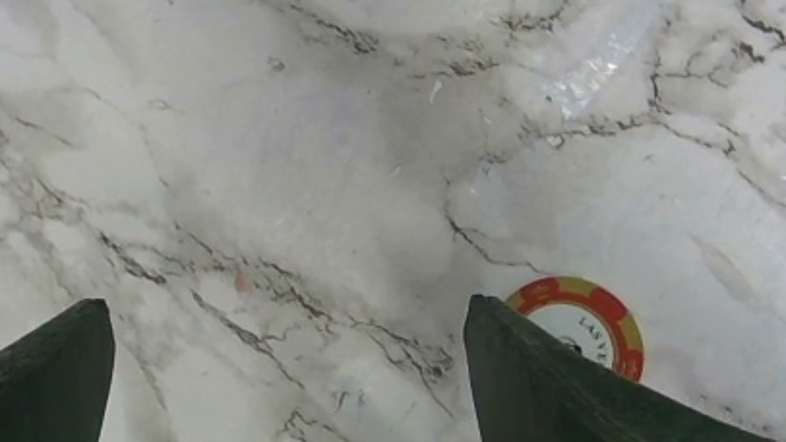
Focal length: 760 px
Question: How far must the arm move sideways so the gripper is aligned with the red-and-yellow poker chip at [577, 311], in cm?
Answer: Estimate: 7.4 cm right.

